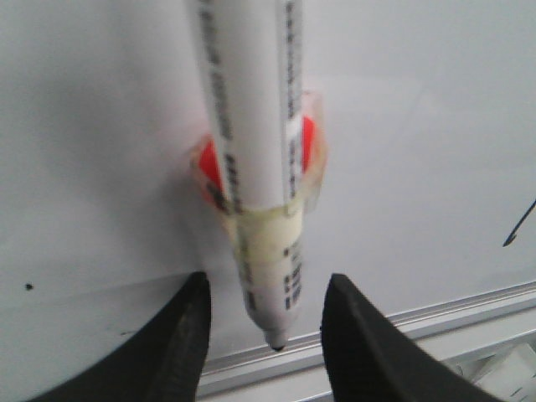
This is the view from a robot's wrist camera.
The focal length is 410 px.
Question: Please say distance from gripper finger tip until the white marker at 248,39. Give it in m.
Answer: 0.082 metres

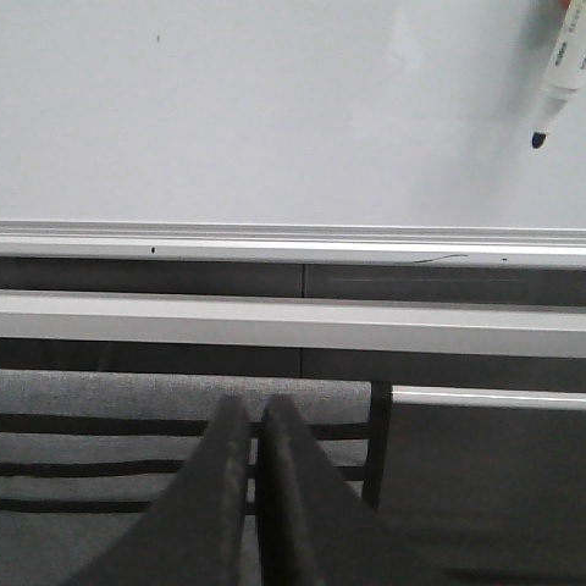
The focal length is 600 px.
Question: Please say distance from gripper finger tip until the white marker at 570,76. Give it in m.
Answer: 0.179 metres

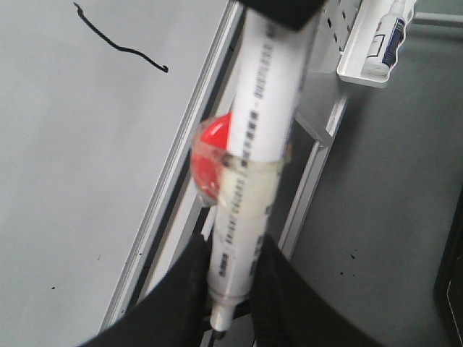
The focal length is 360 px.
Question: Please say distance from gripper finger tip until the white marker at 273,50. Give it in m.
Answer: 0.073 metres

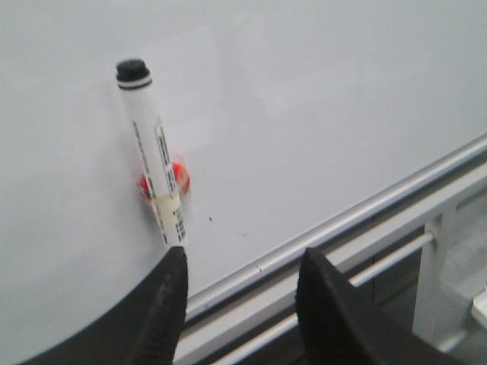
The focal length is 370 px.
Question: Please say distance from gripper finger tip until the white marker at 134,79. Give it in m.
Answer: 0.100 metres

